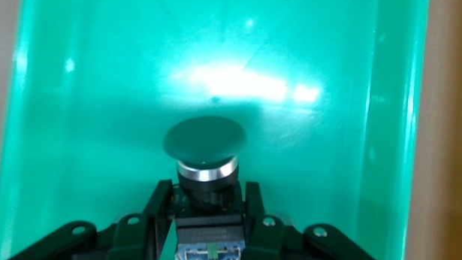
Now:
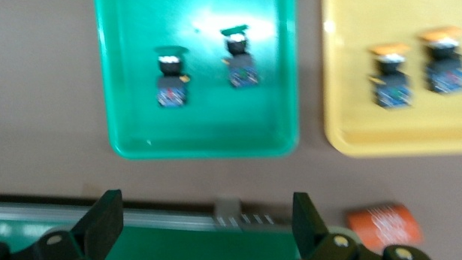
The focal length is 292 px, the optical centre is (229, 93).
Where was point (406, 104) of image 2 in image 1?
out of view
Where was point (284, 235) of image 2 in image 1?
out of view
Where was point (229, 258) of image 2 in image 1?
out of view
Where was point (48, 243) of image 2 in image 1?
on the gripper
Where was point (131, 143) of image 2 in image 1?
out of view
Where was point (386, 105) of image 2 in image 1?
out of view
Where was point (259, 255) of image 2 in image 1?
out of view
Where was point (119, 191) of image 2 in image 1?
on the gripper
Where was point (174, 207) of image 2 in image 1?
out of view
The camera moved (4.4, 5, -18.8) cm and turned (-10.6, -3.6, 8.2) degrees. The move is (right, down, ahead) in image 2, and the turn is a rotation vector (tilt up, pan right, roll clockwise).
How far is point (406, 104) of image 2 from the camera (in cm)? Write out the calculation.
Match in image 1: out of view, so can't triangulate
Depth ≈ 36.4 cm
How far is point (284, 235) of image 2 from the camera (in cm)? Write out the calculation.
Match in image 1: out of view, so can't triangulate
Depth ≈ 35.4 cm
